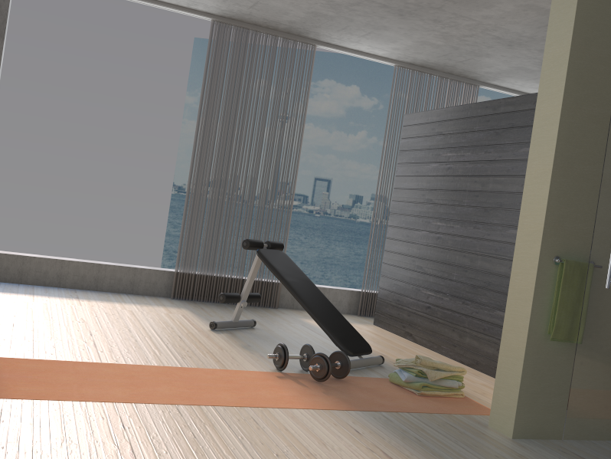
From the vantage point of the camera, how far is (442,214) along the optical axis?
598 cm

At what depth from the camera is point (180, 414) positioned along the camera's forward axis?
3.15 m

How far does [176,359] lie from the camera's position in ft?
13.8

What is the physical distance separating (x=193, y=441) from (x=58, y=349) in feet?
5.10

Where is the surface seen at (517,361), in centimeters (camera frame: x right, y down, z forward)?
(111, 69, 360)

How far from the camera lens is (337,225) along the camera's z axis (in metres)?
36.2

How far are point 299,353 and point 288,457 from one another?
5.47 ft

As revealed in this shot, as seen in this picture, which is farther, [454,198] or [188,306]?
[188,306]

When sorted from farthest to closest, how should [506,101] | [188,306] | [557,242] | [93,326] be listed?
[188,306]
[506,101]
[93,326]
[557,242]

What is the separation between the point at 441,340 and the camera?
5.77m

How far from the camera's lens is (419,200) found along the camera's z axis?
636cm

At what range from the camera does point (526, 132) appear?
5.10m

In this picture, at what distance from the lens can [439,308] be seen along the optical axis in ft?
19.2

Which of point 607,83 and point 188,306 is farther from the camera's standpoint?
point 188,306

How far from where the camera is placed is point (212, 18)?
21.2 feet

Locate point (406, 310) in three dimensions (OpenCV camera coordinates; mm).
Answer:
(943, 754, 6339)

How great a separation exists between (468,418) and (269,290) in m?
3.37

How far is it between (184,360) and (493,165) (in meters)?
2.88

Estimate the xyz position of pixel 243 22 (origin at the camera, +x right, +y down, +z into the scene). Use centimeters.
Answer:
(-61, -202, 658)

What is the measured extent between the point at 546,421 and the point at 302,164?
33183 millimetres

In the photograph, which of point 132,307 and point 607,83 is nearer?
point 607,83

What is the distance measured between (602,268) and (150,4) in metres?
4.78

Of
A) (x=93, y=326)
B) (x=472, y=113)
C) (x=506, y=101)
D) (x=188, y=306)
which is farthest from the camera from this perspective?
(x=188, y=306)
